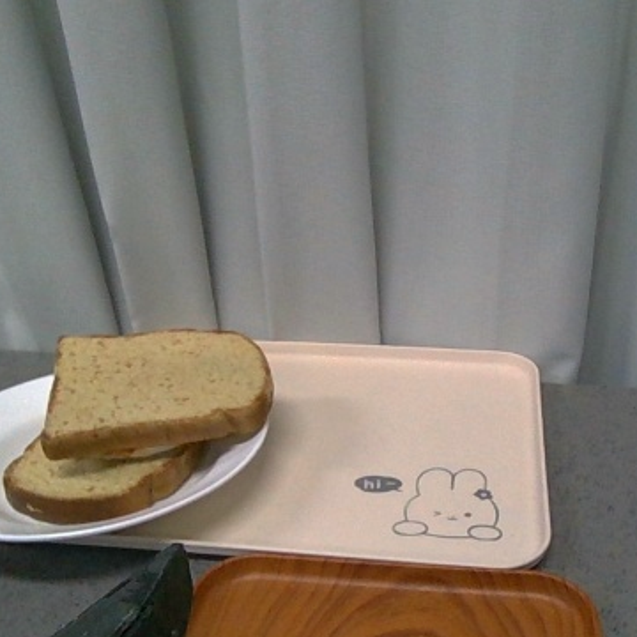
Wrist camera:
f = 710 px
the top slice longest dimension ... 138mm.
